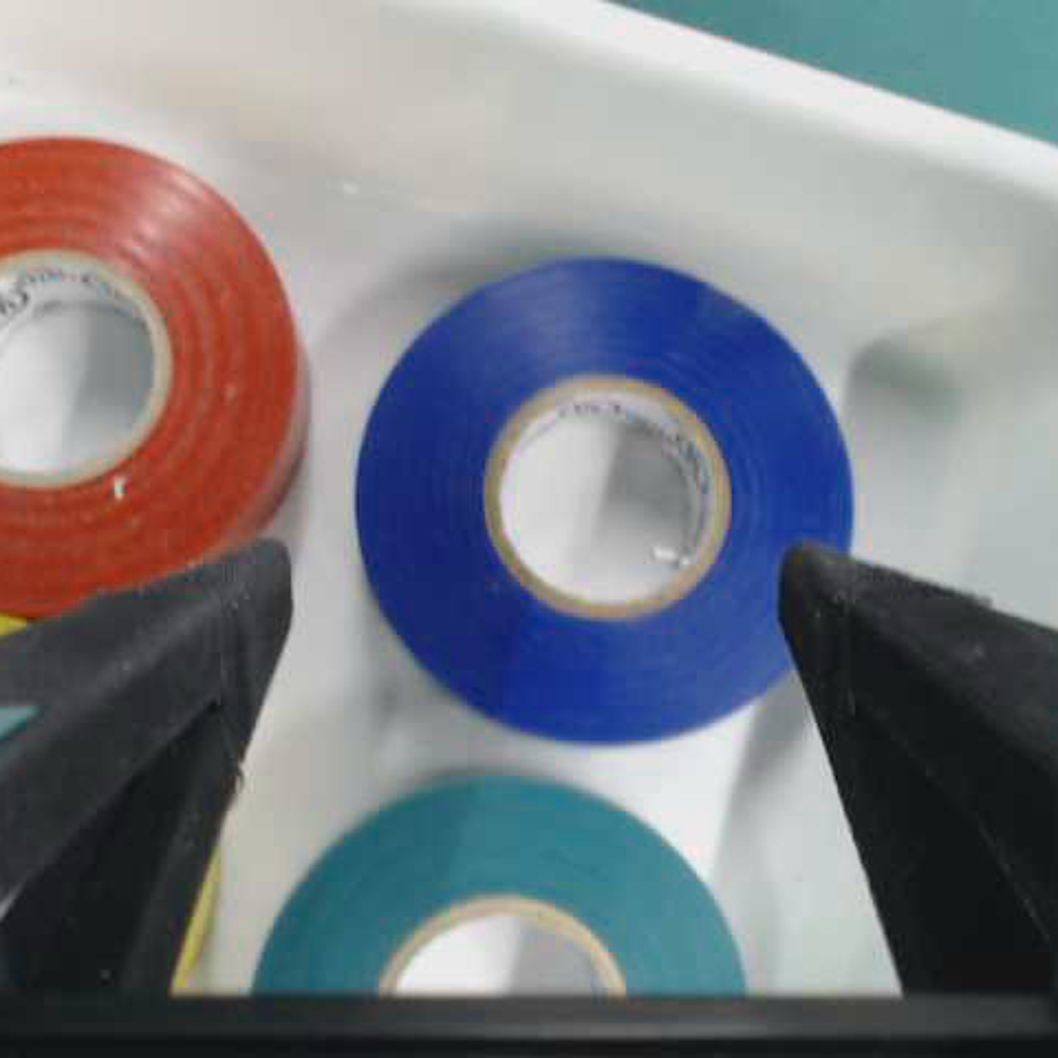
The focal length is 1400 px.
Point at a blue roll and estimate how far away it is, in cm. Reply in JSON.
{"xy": [422, 519], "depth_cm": 21.0}
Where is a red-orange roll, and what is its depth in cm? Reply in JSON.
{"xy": [214, 422], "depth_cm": 20.3}
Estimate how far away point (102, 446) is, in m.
0.224
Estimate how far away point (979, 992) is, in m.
0.119
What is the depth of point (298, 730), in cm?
22.0
